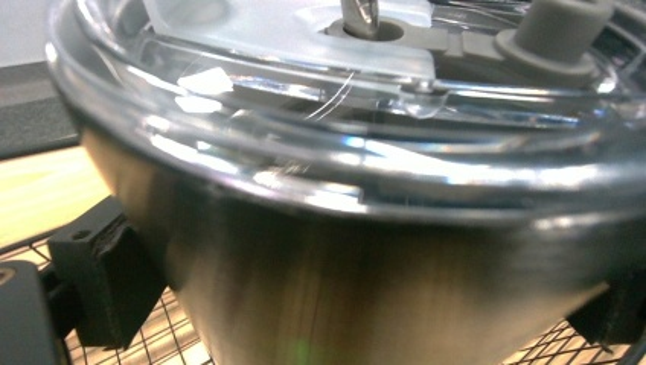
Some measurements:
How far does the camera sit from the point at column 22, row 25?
~46.4 inches.
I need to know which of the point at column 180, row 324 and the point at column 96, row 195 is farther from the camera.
The point at column 96, row 195.
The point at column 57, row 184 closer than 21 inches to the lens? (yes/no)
Yes.
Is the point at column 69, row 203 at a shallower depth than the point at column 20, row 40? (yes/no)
Yes.
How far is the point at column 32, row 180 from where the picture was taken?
~9.3 inches.
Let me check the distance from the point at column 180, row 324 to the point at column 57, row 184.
~5.8 inches.
